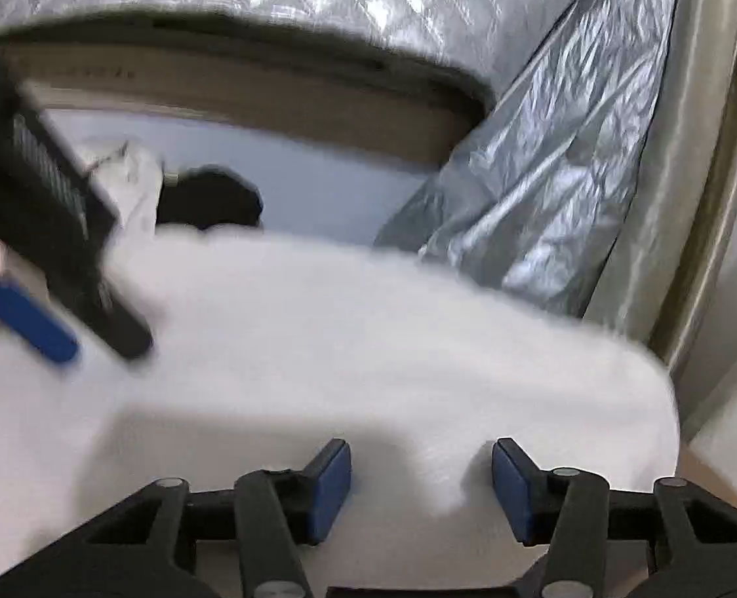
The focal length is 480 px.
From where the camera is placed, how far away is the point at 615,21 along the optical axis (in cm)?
74.1

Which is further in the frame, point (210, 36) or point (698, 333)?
point (698, 333)

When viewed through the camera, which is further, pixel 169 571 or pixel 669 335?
pixel 669 335

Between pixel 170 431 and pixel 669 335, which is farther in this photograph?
pixel 669 335

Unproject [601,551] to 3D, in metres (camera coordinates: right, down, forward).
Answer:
(0.034, 0.038, 0.060)

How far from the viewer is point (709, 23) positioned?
66.6 centimetres

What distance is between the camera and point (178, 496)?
0.08m

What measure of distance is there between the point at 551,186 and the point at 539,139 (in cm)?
9.3

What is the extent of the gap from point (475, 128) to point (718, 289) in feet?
2.20

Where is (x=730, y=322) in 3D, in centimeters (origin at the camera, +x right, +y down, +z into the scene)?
(81.1, 3.8, 87.8)

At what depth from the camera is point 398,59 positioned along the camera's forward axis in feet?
2.08

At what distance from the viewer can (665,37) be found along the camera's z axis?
0.71 metres

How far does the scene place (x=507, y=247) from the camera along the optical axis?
34.08 inches

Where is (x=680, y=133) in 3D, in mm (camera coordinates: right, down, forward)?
(587, -333, 756)

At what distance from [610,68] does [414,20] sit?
43.7 cm

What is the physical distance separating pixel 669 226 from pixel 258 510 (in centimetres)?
97.0

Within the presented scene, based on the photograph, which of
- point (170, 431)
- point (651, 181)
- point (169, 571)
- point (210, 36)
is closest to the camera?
point (169, 571)

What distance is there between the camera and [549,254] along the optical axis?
0.87 m

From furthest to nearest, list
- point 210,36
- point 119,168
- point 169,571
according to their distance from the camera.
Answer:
point 210,36 → point 119,168 → point 169,571

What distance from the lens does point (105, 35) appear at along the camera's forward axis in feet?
1.87

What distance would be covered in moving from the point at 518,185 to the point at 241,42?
53.5cm

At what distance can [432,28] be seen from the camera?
0.59 meters

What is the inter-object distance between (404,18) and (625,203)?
55.4 centimetres
